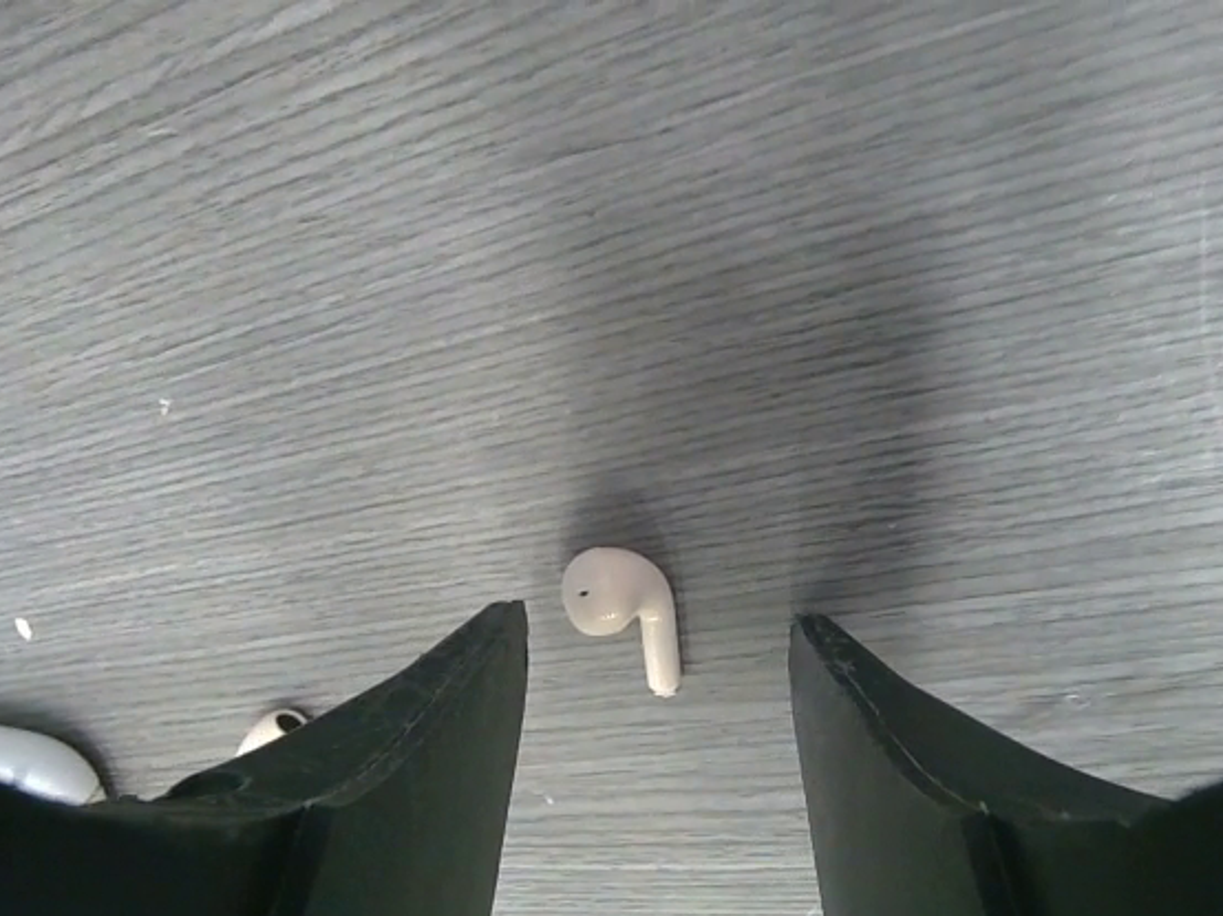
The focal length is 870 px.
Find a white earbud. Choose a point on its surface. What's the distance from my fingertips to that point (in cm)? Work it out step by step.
Where the fingertips would meet: at (653, 633), depth: about 14.9 cm
White earbud: at (614, 586), depth: about 14.8 cm
Forward = object depth - fingertip depth = 14.8 - 14.9 = -0.1 cm
Right of the fingertips: about -0.7 cm
Down from the fingertips: about -0.8 cm
Straight-line distance = sqrt(forward^2 + right^2 + down^2) = sqrt((-0.1)^2 + (-0.7)^2 + (-0.8)^2) = 1.1 cm
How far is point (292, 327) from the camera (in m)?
0.153
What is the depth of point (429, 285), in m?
0.144
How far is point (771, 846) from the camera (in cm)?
17.4
